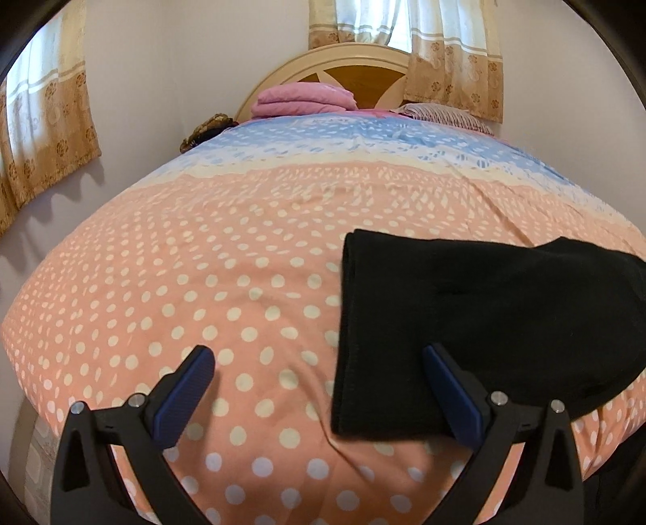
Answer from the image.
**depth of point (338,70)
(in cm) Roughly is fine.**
127 cm.

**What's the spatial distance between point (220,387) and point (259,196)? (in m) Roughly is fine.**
0.23 m.

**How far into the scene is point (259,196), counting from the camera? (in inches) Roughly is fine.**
11 in.

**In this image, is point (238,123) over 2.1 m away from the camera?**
No.

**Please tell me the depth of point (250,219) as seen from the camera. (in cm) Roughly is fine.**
23 cm.

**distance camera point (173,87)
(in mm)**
1295 mm.

